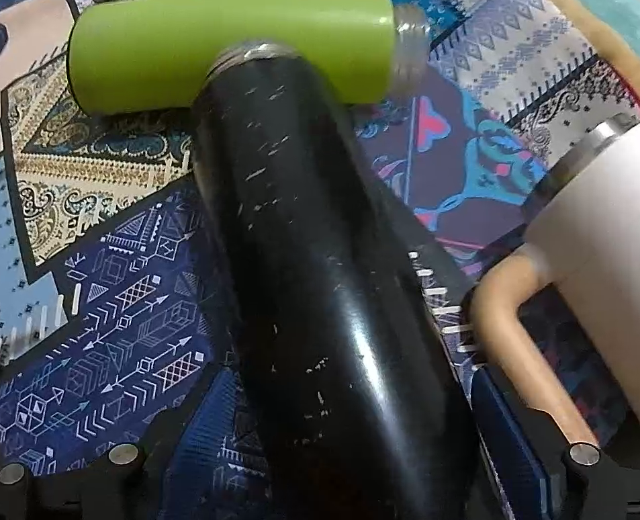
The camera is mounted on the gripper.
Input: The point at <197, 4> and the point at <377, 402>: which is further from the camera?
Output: The point at <197, 4>
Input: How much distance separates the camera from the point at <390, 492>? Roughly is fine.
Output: 84 millimeters
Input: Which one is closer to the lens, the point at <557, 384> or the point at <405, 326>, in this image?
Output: The point at <405, 326>
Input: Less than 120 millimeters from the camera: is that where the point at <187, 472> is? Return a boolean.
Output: True
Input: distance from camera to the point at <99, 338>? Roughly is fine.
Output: 154 millimeters
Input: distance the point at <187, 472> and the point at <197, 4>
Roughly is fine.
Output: 190 millimeters
